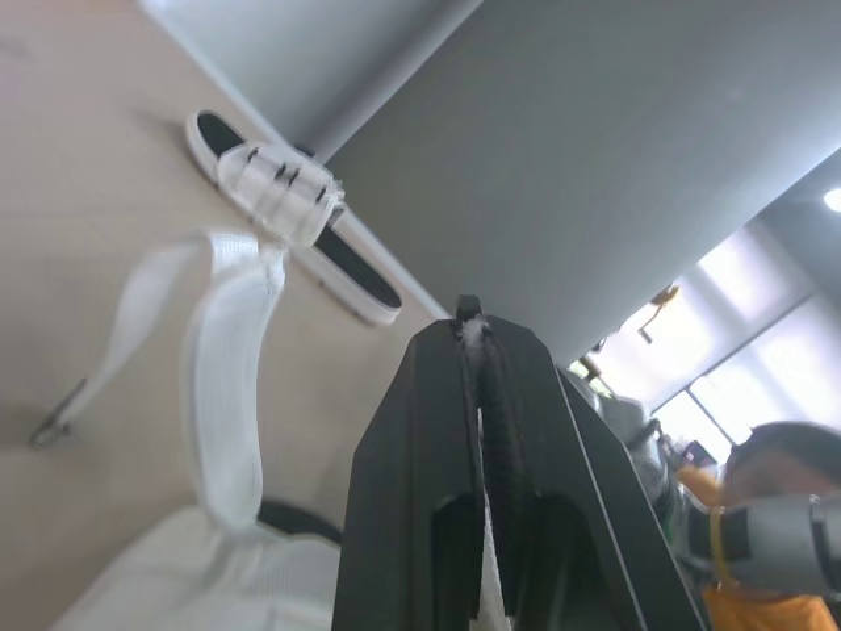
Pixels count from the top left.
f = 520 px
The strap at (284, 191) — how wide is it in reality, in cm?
10.1

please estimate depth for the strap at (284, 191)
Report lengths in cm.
45.1

